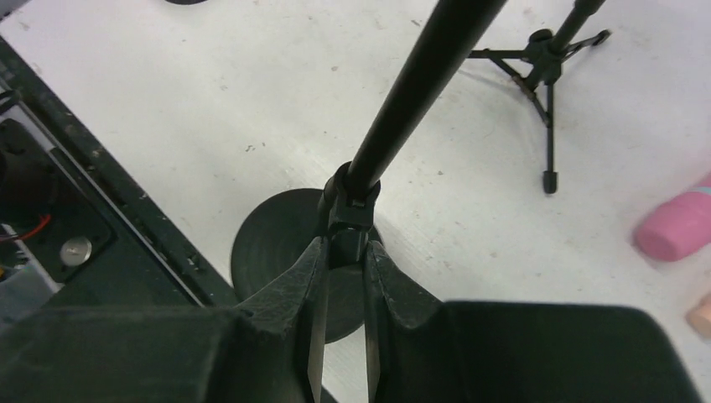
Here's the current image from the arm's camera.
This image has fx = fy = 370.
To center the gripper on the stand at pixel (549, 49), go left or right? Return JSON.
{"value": "right"}
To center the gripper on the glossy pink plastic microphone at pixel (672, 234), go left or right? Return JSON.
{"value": "right"}
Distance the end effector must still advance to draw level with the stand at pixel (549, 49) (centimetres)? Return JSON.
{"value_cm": 22.5}
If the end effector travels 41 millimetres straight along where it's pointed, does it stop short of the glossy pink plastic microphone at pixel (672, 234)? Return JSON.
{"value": true}
